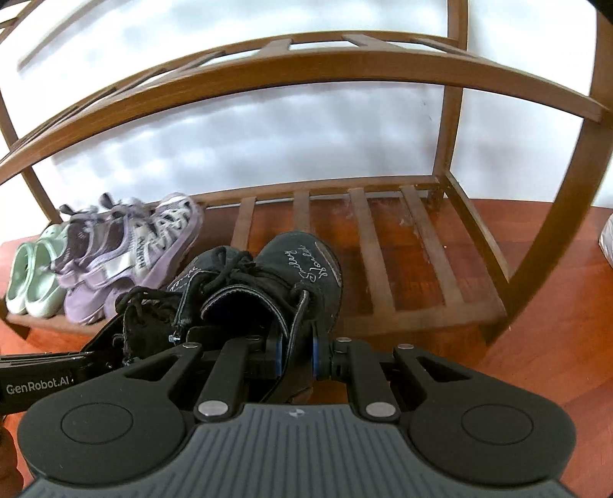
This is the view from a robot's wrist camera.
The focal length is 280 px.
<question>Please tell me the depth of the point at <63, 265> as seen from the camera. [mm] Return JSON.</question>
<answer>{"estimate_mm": 222}</answer>
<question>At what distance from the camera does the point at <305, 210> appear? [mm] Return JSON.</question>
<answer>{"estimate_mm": 337}</answer>
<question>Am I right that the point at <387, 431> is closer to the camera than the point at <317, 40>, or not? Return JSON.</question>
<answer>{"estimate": true}</answer>
